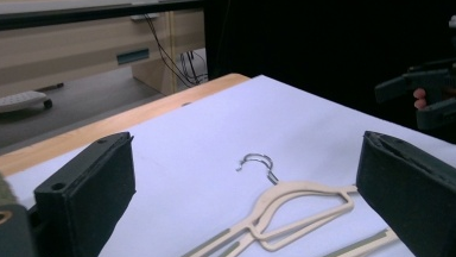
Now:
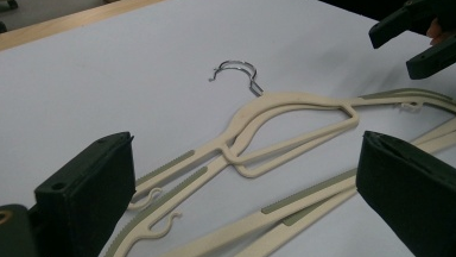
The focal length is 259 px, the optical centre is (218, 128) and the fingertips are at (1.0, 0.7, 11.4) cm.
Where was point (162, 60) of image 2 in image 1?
[199, 152]
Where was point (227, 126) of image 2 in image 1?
[252, 209]
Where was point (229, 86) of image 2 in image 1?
[252, 175]
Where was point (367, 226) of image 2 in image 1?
out of view
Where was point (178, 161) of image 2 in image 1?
[219, 236]
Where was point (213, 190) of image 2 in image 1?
out of view
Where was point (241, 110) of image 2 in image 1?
[262, 195]
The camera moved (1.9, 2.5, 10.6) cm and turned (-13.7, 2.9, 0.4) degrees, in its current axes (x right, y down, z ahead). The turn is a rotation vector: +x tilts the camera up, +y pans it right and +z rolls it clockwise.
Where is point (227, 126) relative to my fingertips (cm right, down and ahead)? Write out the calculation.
Match in image 1: (252, 209)
Lens distortion: small
With the camera's turn undone = (252, 209) rotated by (13.7, -2.9, -0.4) degrees = (238, 144)
Disparity in y = 144 − 126 = 18 px
Pixels from centre = 144 − 128 = 16 px
Depth = (focal length × move down − pixels from centre × move ahead) / disparity = (259 × 2.5 − 16 × 10.6) / 18 = (647.5 − 169.6) / 18 = 477.9 / 18 = 26.5 cm
Right of the camera = (x − centre x) × depth / focal length = (227 − 218) × 26.5 / 259 = 0.9 cm
Down from the camera = (y − centre y) × depth / focal length = (126 − 128) × 26.5 / 259 = -0.2 cm
From the fingertips = (right, down, depth) − fingertips = (0.9, -0.2, 26.5) − (1.0, 0.7, 11.4) = (-0.1, -0.9, 15.1) cm
Between the fingers? no
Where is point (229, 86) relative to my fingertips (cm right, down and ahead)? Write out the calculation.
Match in image 1: (252, 175)
Lens distortion: small
With the camera's turn undone = (252, 175) rotated by (13.7, -2.9, -0.4) degrees = (238, 112)
Disparity in y = 112 − 86 = 26 px
Pixels from centre = 112 − 128 = -16 px
Depth = (focal length × move down − pixels from centre × move ahead) / disparity = (259 × 2.5 − (-16) × 10.6) / 26 = (647.5 − (-169.6)) / 26 = 817.1 / 26 = 31.4 cm
Right of the camera = (x − centre x) × depth / focal length = (229 − 218) × 31.4 / 259 = 1.3 cm
Down from the camera = (y − centre y) × depth / focal length = (86 − 128) × 31.4 / 259 = -5.1 cm
From the fingertips = (right, down, depth) − fingertips = (1.3, -5.1, 31.4) − (1.0, 0.7, 11.4) = (0.3, -5.8, 20.0) cm
Between the fingers? no
